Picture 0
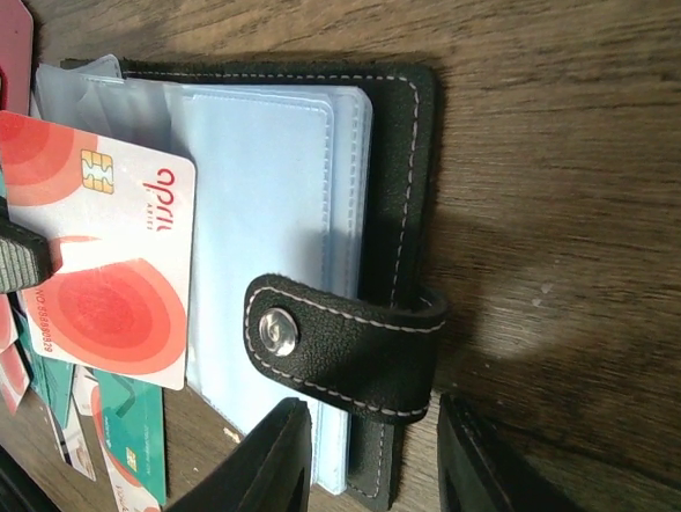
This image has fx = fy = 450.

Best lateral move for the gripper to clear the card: right.
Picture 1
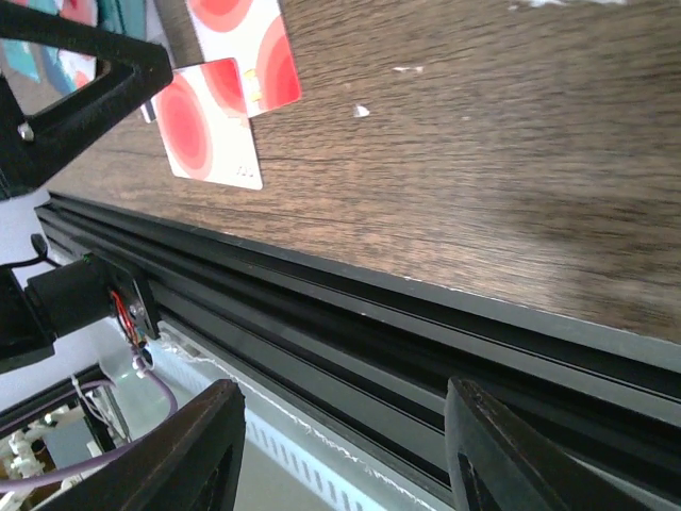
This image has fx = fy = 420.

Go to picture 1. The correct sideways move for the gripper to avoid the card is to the right.
